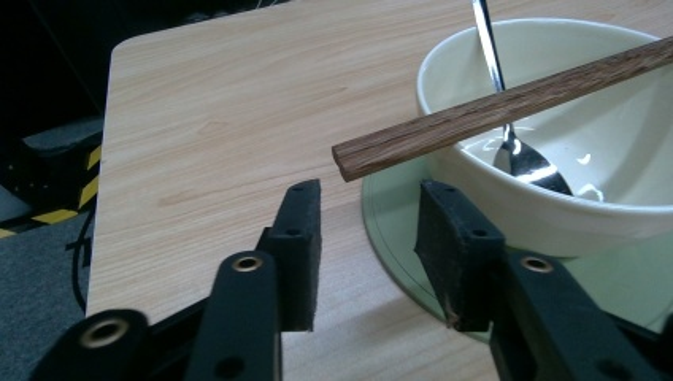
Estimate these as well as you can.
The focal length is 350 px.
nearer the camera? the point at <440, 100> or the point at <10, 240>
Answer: the point at <440, 100>
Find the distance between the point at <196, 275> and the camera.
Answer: 173 millimeters
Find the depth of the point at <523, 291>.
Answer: 61 millimeters
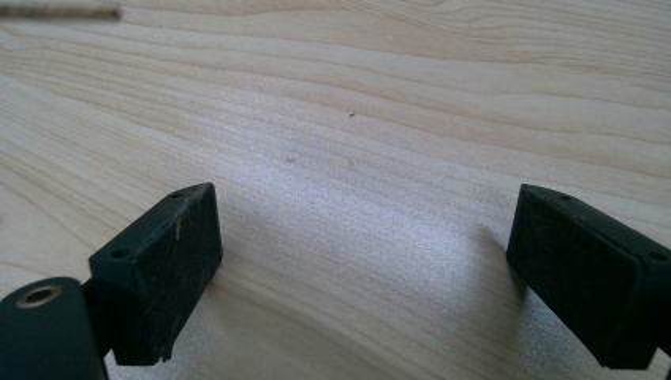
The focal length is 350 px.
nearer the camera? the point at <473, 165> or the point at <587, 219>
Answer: the point at <587, 219>
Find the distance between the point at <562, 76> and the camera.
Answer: 132 millimeters
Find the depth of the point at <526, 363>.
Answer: 87 millimeters
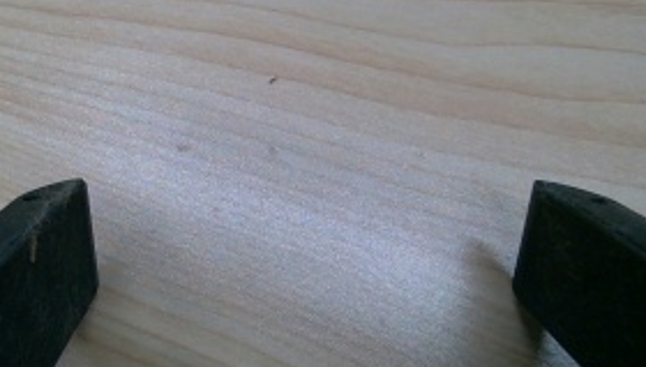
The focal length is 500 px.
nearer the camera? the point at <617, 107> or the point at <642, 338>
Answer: the point at <642, 338>
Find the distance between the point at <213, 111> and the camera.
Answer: 116 millimeters
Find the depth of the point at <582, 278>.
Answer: 80 millimeters
